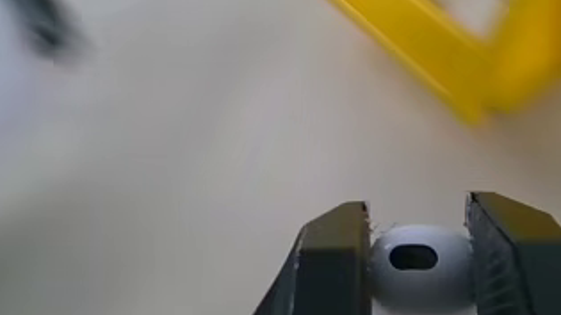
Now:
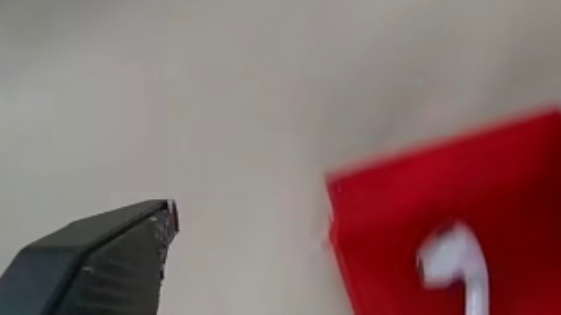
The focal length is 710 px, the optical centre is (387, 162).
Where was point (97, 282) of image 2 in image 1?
on the gripper
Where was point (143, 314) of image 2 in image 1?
on the gripper
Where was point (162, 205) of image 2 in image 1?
on the gripper
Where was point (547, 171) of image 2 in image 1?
out of view
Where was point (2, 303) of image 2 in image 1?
on the gripper
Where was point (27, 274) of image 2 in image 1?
on the gripper
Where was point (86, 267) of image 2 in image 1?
on the gripper
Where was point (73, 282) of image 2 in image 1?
on the gripper
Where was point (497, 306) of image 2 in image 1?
out of view
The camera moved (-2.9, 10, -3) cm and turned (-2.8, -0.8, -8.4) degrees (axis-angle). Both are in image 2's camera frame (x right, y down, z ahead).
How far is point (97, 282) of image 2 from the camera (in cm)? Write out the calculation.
Match in image 1: it moves with the camera, so can't triangulate
Depth by eye ≈ 7.6 cm
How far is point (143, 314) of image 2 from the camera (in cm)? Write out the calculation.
Match in image 1: it moves with the camera, so can't triangulate
Depth by eye ≈ 9.1 cm
